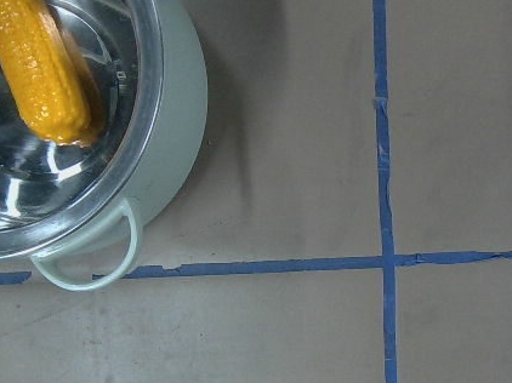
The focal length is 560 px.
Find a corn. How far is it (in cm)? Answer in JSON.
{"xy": [38, 64], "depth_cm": 36.9}
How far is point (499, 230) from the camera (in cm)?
46.6
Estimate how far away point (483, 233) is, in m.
0.466
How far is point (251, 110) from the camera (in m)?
0.456
